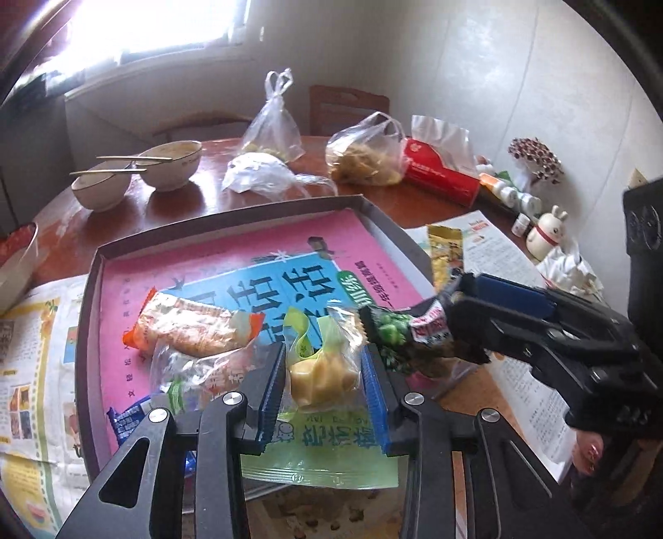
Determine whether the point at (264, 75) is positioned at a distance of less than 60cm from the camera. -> no
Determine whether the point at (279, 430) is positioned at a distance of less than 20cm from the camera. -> yes
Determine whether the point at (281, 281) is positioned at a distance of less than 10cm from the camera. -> no
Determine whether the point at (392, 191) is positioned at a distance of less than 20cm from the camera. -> no
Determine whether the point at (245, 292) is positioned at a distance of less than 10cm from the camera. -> no
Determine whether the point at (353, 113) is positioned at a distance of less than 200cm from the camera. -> yes
